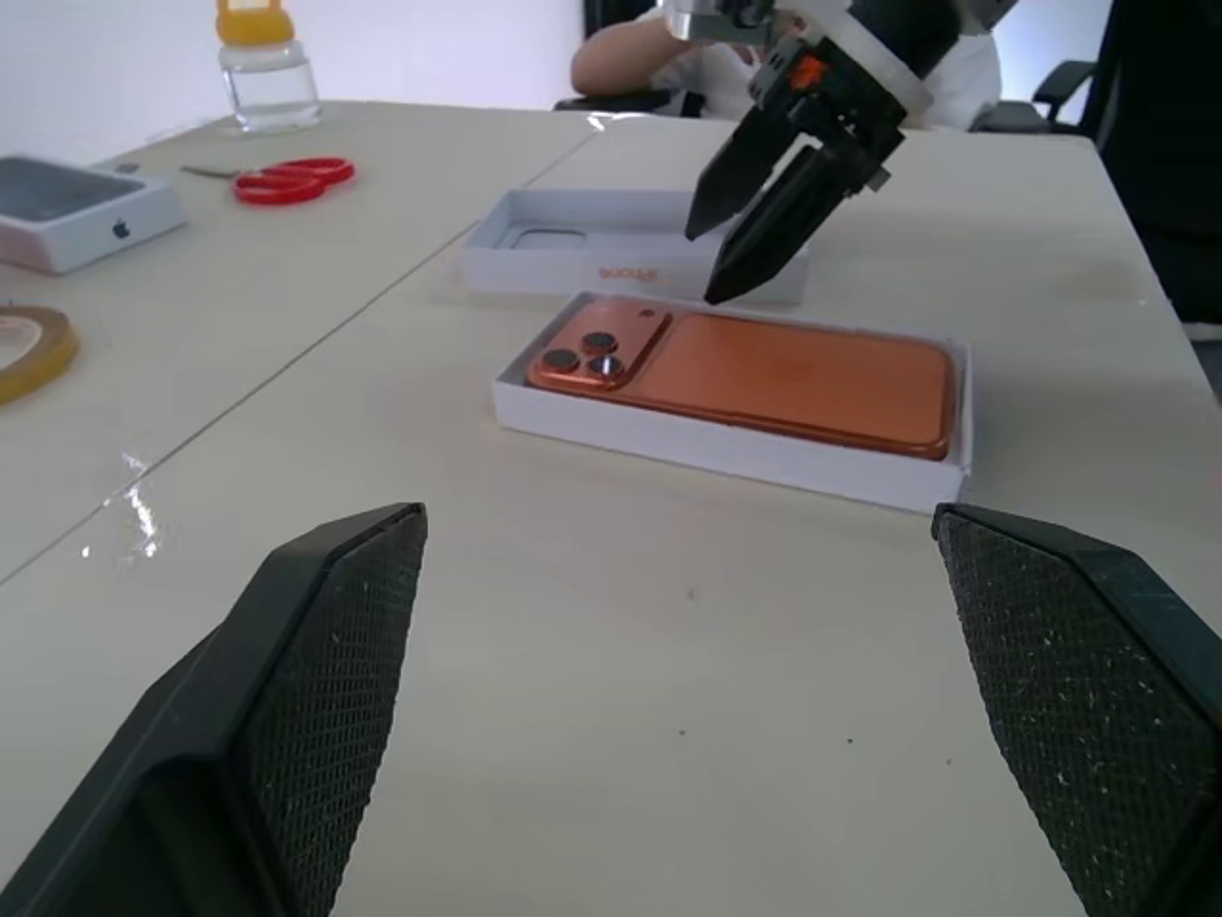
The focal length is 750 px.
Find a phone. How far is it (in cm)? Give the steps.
Position in the image: (860, 390)
Endpoints: (548, 340), (955, 405)
Span in the image = sqrt((955 - 548)**2 + (405 - 340)**2) = 412 px
Actual span ~ 15.9 cm
Depth = focal length * actual span / span in the image = 750 * 15.9 / 412 = 28.9 cm
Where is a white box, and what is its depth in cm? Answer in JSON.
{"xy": [902, 482], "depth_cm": 25.0}
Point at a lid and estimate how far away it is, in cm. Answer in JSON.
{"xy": [256, 29], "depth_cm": 65.7}
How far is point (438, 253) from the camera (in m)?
0.454
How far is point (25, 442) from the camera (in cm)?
31.4
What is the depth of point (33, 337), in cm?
37.6
